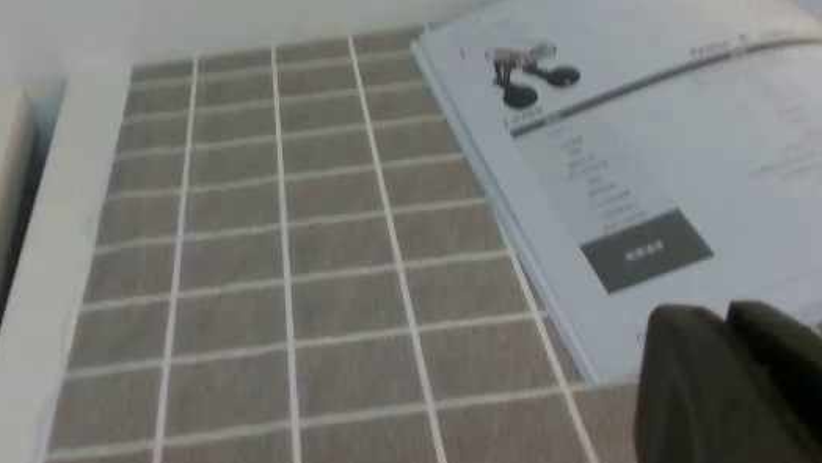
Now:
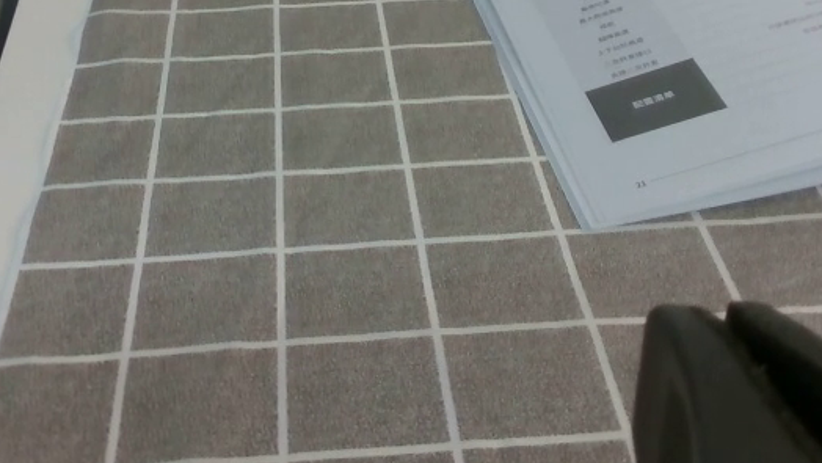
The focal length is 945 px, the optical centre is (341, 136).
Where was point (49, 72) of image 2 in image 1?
[69, 258]
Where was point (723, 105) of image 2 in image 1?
[711, 253]
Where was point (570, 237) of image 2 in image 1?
[576, 393]
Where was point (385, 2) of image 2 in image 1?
[384, 166]
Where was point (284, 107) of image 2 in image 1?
[293, 277]
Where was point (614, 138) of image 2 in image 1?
[610, 290]
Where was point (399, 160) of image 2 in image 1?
[405, 324]
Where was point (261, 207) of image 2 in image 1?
[274, 381]
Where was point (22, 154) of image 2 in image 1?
[45, 342]
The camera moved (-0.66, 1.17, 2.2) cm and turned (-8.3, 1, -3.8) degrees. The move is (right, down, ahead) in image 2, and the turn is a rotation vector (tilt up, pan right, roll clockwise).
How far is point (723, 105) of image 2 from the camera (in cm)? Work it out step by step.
Match in image 1: (711, 253)
Lens distortion: small
With the camera's turn undone = (711, 253) rotated by (8.3, -1, 3.8) degrees = (685, 139)
Shift in x = 685 − 723 = -38 px
Pixels from centre = 685 − 341 = 344 px
Depth = (focal length × move right − pixels from centre × move ahead) ÷ shift = (945 × (-0.66) − 344 × 2.2) ÷ (-38) = (-623.7 − 756.8) ÷ (-38) = -1380.5 ÷ (-38) = 36.3 cm
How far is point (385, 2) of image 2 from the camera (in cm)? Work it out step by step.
Match in image 1: (384, 166)
Lens distortion: small
With the camera's turn undone = (384, 166) rotated by (8.3, -1, 3.8) degrees = (370, 31)
Shift in y = 31 − 2 = 29 px
Pixels from centre = 31 − 136 = -105 px
Depth = (focal length × move down − pixels from centre × move ahead) ÷ shift = (945 × 1.17 − (-105) × 2.2) ÷ 29 = (1105.65 − (-231)) ÷ 29 = 1336.65 ÷ 29 = 46.1 cm
